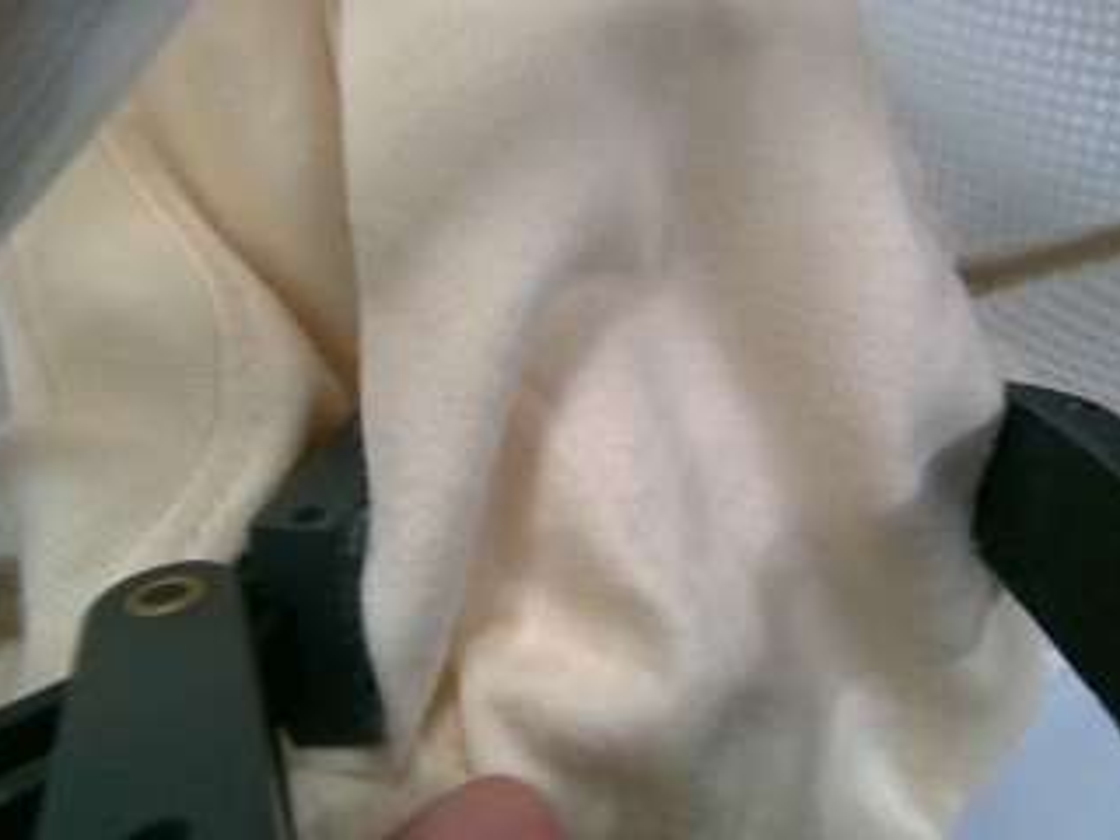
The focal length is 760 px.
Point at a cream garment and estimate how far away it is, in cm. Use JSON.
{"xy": [558, 204], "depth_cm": 7.0}
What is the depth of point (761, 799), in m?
0.084
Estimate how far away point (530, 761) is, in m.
0.073
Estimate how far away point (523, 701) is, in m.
0.073
